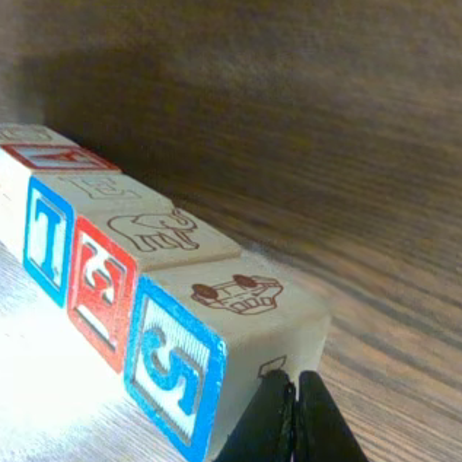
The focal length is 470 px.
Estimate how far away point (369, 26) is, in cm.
12.7
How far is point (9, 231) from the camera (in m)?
0.147
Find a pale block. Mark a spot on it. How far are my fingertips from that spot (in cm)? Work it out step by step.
Where the fingertips would meet: at (287, 393), depth ≈ 9.5 cm
Pale block: at (229, 324), depth ≈ 8.9 cm
Forward = object depth − fingertip depth = 8.9 − 9.5 = -0.6 cm
Right of the fingertips ≈ -1.1 cm
Down from the fingertips ≈ -1.5 cm
Total distance = √(forward² + right² + down²) = √((-0.6)² + (-1.1)² + (-1.5)²) = 2.0 cm
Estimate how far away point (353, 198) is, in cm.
13.6
